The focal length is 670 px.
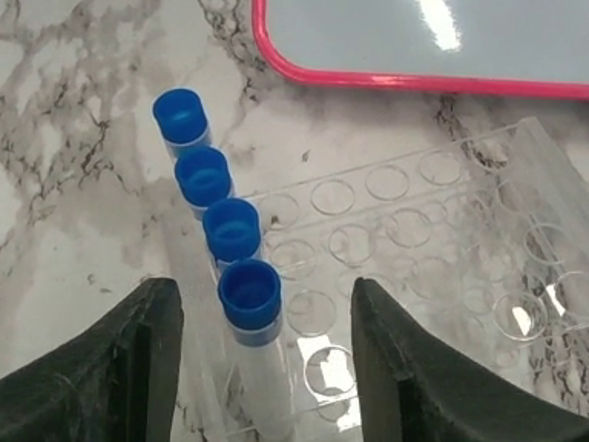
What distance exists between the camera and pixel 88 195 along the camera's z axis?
0.265 meters

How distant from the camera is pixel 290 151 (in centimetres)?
27.3

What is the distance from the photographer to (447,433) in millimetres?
64

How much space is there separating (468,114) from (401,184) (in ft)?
0.158

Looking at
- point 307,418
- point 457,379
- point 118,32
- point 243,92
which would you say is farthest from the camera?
point 118,32

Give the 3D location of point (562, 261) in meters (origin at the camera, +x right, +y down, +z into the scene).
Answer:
(0.095, 0.014, 0.236)

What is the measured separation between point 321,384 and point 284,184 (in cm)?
8.3

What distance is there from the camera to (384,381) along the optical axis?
0.325ft

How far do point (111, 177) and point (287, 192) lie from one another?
73 millimetres

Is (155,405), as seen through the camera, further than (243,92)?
No

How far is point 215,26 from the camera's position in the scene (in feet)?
1.050

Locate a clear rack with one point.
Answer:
[447, 240]

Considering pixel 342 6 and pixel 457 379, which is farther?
pixel 342 6

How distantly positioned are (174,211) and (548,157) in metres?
0.149

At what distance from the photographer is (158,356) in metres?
0.124

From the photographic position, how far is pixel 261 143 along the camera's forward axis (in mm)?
276

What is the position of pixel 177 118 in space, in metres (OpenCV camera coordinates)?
(-0.030, -0.026, 0.168)

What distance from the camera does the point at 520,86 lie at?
0.831ft
